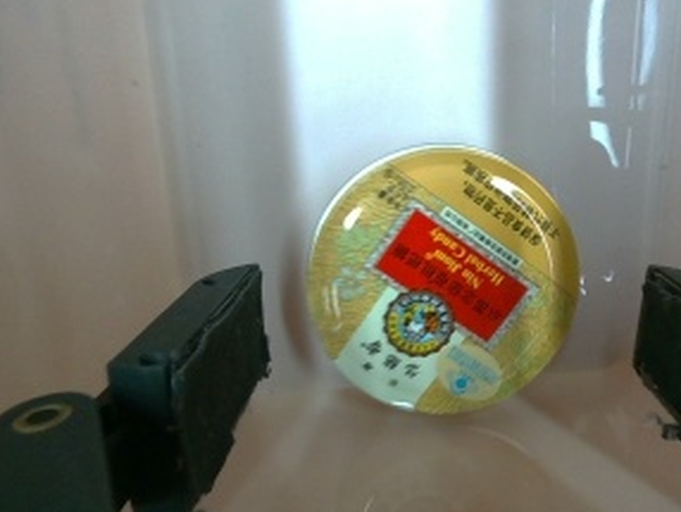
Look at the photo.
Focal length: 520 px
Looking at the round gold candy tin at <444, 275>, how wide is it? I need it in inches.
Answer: 2.7 in
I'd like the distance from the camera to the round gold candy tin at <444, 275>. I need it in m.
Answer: 0.128 m
